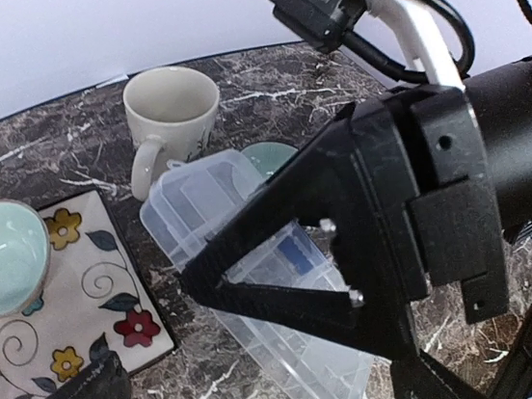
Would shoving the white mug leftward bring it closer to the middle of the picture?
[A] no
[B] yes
[A]
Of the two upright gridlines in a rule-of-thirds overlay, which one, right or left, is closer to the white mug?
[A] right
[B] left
[B]
